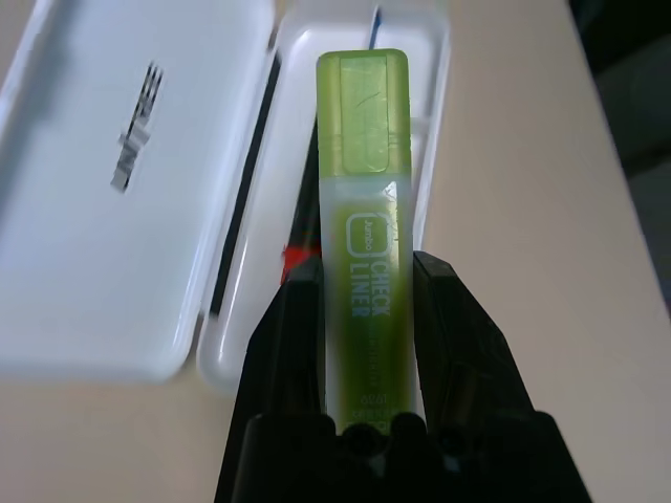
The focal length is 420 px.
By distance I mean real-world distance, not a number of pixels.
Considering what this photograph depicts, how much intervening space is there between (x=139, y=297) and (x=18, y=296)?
4.2cm

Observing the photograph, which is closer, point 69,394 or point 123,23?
point 123,23

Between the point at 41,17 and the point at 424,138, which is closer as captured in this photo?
the point at 41,17

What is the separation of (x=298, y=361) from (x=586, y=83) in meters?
0.20

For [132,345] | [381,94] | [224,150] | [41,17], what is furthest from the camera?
[224,150]

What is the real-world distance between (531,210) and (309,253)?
10.2cm

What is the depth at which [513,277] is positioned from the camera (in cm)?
18.0

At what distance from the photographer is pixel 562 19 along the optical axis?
21.1 centimetres

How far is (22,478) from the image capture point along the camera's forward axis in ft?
0.61

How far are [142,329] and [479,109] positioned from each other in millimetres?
186

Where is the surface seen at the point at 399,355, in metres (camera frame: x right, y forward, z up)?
(0.017, 0.108, -0.027)

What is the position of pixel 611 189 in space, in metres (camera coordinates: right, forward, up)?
(0.124, 0.183, 0.029)

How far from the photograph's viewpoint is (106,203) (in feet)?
0.52

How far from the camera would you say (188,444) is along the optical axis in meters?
0.18

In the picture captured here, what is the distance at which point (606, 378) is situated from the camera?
0.536ft

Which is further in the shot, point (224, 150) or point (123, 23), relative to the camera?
point (224, 150)

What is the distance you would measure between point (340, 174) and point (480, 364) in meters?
0.06

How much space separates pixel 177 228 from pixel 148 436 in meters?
0.09

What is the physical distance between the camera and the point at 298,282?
0.10m

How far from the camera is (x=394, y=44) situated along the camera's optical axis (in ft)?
0.72

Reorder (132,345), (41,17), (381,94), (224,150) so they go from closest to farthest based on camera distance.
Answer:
(381,94)
(41,17)
(132,345)
(224,150)

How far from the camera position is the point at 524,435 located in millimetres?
61

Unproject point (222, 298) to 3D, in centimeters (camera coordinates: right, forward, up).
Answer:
(-5.2, 19.3, -2.1)
